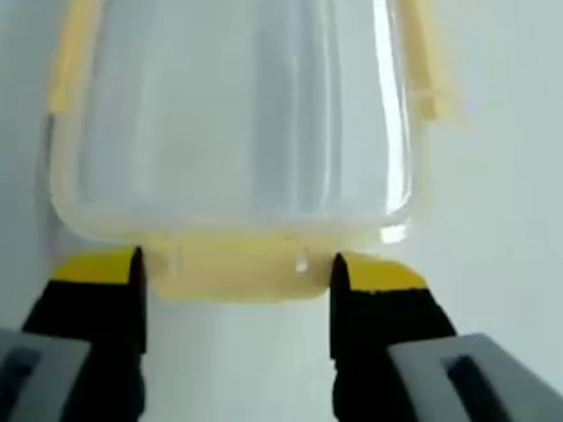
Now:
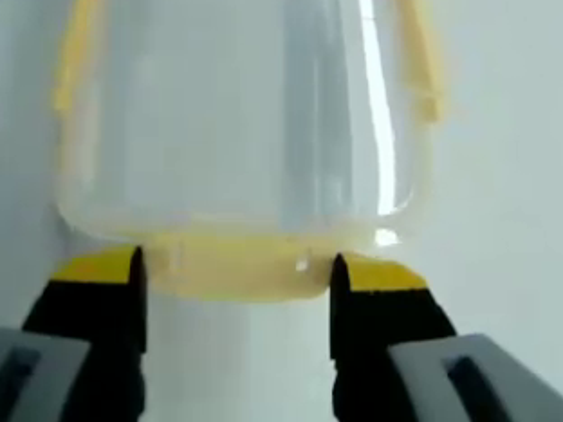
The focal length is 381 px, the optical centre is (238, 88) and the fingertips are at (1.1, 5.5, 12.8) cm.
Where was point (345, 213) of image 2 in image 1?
[343, 213]
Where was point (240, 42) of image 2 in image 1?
[235, 41]
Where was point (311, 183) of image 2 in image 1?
[309, 182]
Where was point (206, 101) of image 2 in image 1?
[202, 96]
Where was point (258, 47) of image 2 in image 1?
[251, 47]
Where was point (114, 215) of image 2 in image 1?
[112, 215]
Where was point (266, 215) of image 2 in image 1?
[264, 214]
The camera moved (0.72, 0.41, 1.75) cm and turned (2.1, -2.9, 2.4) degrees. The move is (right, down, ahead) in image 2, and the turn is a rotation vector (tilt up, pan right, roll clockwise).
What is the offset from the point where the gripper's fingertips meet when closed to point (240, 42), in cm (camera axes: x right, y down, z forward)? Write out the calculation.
In image 1: (235, 41)
Lens distortion: too large to triangulate
Estimated depth: about 21.0 cm
Right of the camera = (x - centre x) * depth / focal length = (240 - 238) * 21.0 / 381 = 0.1 cm
Down from the camera = (y - centre y) * depth / focal length = (42 - 88) * 21.0 / 381 = -2.5 cm
From the fingertips = (right, down, depth) - fingertips = (0.1, -2.5, 21.0) - (1.1, 5.5, 12.8) = (-1.0, -8.0, 8.2) cm
Is that point where the fingertips would close? no
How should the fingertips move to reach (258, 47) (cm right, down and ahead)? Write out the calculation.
In image 1: (251, 47)
Lens distortion: too large to triangulate
Estimated depth: about 21.0 cm
Right of the camera = (x - centre x) * depth / focal length = (258 - 238) * 21.0 / 381 = 1.1 cm
Down from the camera = (y - centre y) * depth / focal length = (47 - 88) * 21.0 / 381 = -2.3 cm
From the fingertips = (right, down, depth) - fingertips = (1.1, -2.3, 21.0) - (1.1, 5.5, 12.8) = (0.0, -7.8, 8.2) cm
Is that point where the fingertips would close? no
